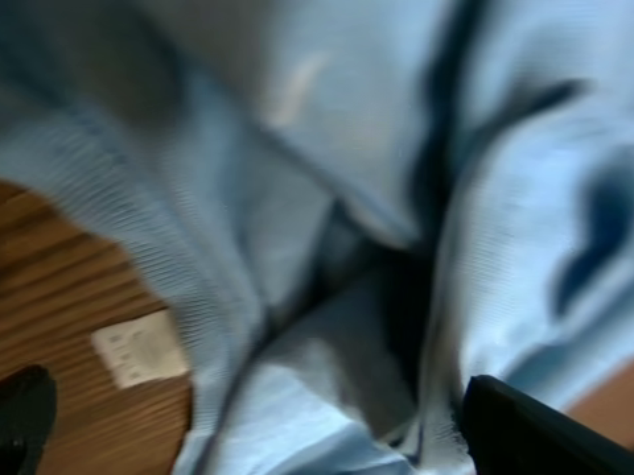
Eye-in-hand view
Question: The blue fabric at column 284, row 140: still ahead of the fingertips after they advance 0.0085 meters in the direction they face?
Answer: yes

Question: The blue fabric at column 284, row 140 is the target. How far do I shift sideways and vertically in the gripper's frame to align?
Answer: right by 0.006 meters, up by 0.051 meters

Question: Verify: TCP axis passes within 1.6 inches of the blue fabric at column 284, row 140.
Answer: no

